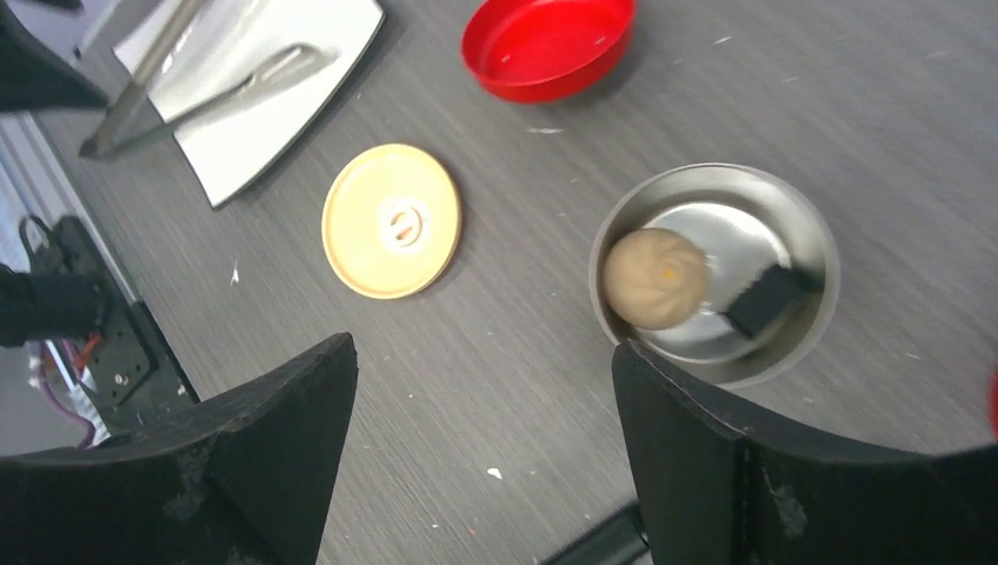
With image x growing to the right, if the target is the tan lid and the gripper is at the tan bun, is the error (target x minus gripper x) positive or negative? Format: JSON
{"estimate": "negative"}
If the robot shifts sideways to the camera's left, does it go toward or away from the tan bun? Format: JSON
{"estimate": "away from"}
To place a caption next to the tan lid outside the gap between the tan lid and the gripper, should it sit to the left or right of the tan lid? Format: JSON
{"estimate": "left"}
